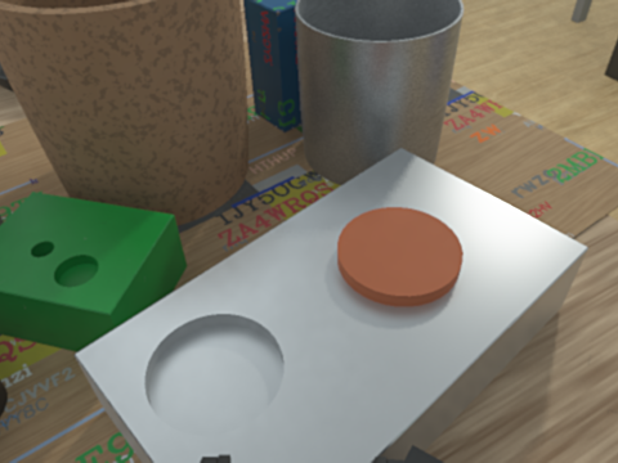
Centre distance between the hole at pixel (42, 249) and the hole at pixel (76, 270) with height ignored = 2.3 centimeters
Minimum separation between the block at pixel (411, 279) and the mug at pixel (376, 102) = 1.3 centimeters
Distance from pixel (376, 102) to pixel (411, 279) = 10.5 centimeters
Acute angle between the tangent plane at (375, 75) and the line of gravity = 0°
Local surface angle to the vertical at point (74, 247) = 90°
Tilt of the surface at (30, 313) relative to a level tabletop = 90°
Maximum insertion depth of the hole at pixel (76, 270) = 0.6 centimeters
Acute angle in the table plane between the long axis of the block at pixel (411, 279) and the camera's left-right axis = 43°
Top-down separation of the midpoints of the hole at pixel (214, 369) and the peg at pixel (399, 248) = 8.3 centimeters
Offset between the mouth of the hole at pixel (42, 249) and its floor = 0.7 centimeters
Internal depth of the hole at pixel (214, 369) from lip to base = 0.6 centimeters
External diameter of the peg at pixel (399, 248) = 4.8 centimeters
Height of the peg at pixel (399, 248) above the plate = 0.6 centimeters
